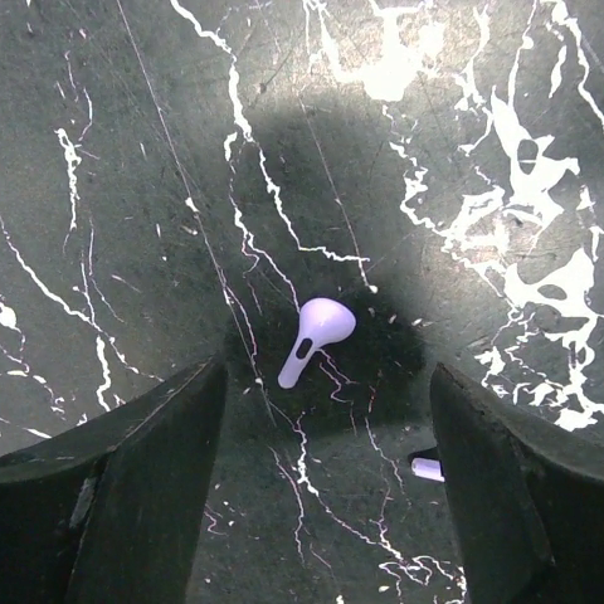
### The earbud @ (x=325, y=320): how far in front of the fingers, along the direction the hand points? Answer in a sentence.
The axial distance from the jaws to the earbud @ (x=325, y=320) is 0.3in.

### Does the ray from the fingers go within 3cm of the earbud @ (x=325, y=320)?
yes

